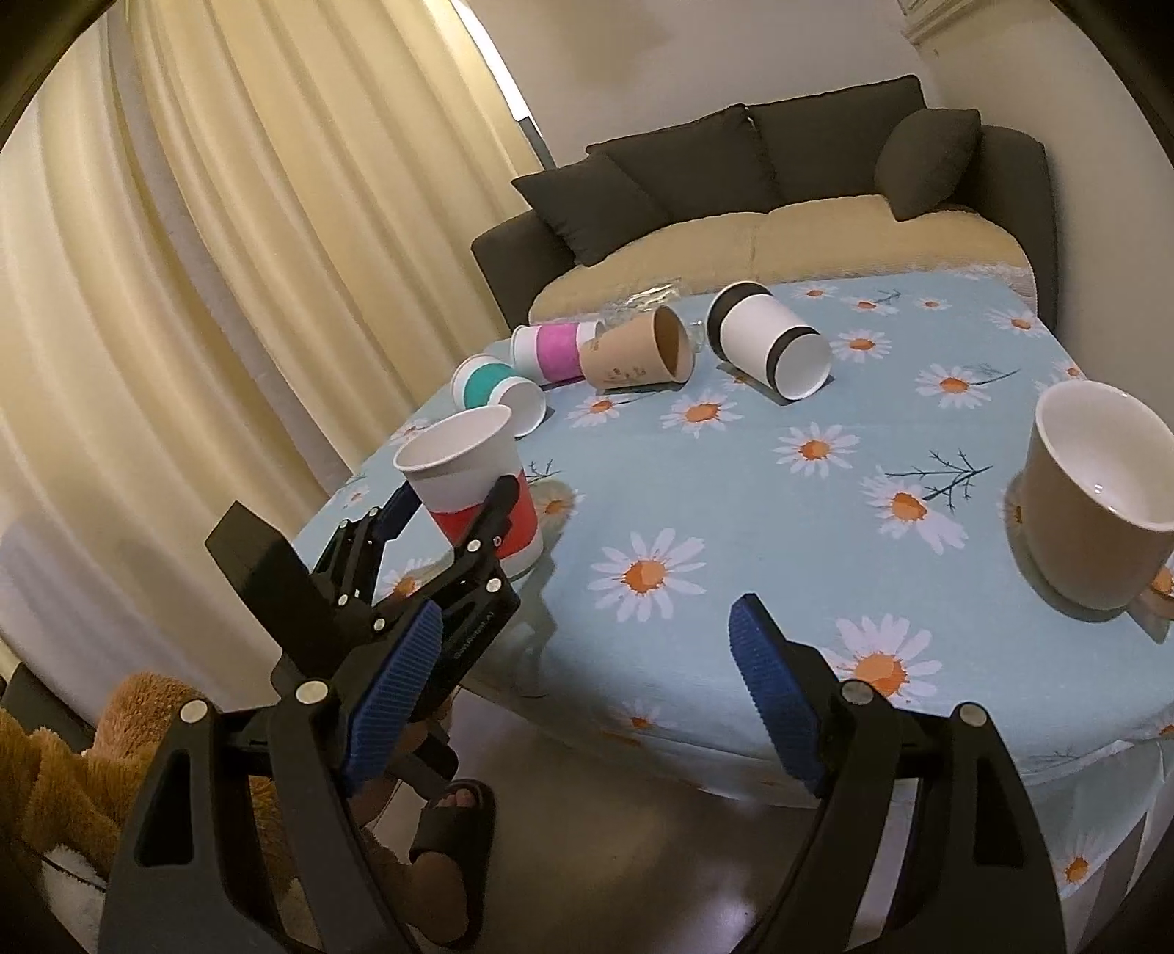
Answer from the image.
Can u tell how long the brown cup at (650, 349) is
[inches] Roughly is fine. Don't use digits.
Answer:
Four inches
The red-sleeved cup at (454, 461) — depth in inches? Roughly is fine. Don't use digits.
Answer:
Nine inches
From the camera's point of view, which is nearer: the light blue daisy cloth at (862, 505) or the brown cup at (650, 349)?
Answer:
The light blue daisy cloth
